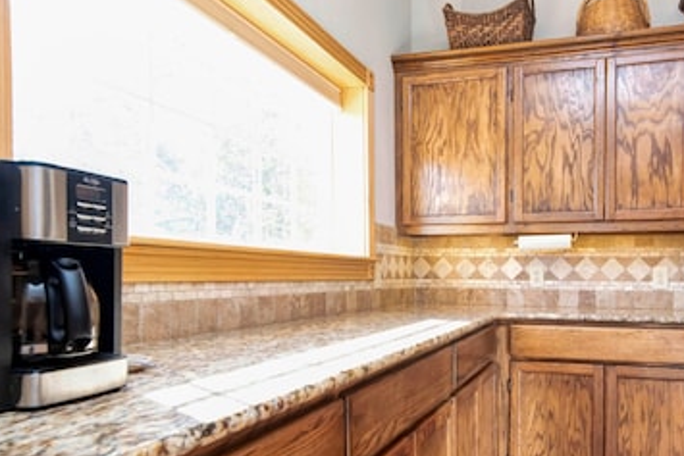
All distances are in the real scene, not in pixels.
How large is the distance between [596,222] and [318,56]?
152 centimetres

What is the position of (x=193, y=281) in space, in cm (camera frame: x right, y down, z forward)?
(-39, 15, 159)

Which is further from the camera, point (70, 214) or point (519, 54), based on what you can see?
point (519, 54)

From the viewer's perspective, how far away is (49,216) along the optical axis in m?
0.75

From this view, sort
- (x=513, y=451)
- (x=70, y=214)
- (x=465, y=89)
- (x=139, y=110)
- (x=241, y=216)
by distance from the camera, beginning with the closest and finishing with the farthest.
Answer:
(x=70, y=214)
(x=139, y=110)
(x=241, y=216)
(x=513, y=451)
(x=465, y=89)

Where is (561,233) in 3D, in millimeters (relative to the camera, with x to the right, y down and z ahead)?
(1147, 29, 2775)

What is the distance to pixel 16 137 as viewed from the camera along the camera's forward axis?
134 cm

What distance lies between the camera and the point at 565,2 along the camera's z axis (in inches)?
122

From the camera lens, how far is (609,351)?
91.2 inches

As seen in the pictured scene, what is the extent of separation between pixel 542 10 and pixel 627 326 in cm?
186

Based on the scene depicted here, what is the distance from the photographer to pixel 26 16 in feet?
4.57

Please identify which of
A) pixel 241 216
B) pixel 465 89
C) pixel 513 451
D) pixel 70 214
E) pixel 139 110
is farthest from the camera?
pixel 465 89

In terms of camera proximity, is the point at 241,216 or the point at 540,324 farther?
the point at 540,324

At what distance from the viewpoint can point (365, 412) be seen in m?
1.09

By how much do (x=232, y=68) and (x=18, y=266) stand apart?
4.53 ft

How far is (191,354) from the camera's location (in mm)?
1238

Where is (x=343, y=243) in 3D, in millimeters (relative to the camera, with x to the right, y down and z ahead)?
(26, 81, 2688)

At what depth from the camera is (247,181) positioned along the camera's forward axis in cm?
206

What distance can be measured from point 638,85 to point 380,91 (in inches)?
50.1

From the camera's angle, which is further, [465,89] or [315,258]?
[465,89]

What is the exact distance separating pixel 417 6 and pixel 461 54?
0.65 meters

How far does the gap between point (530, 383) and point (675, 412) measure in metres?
0.64

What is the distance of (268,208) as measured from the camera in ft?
7.18
